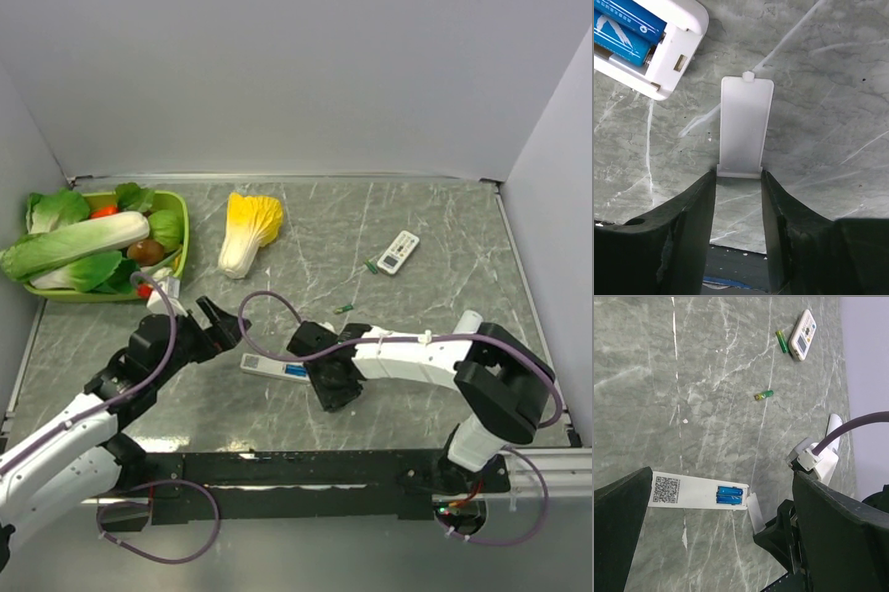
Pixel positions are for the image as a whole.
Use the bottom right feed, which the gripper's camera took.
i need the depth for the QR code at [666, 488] approx. 244 mm
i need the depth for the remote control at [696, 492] approx. 271 mm
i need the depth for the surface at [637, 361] approx. 255 mm
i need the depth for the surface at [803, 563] approx. 303 mm
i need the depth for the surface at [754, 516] approx. 371 mm
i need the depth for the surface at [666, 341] approx. 283 mm
